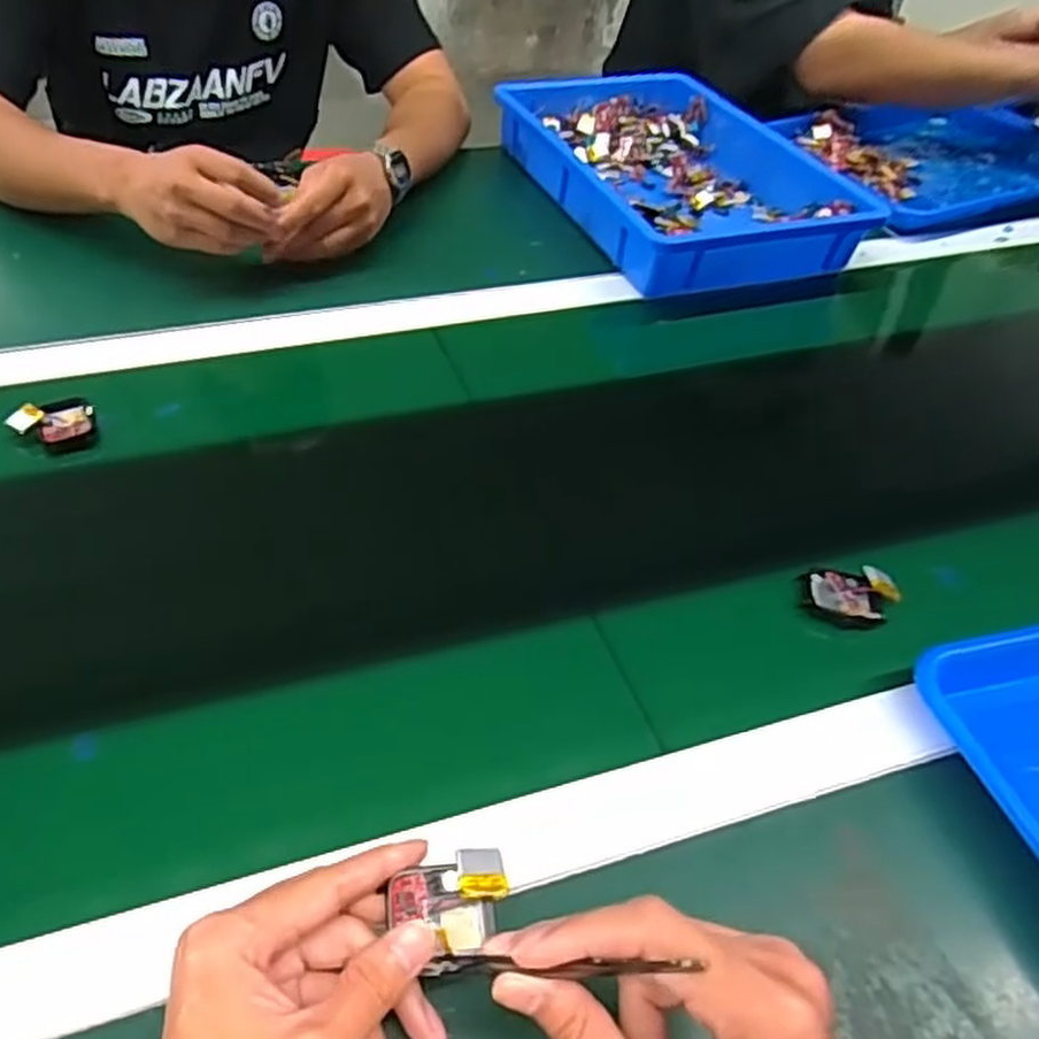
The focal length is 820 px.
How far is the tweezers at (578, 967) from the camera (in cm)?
29.2
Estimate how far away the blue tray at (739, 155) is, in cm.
85.7
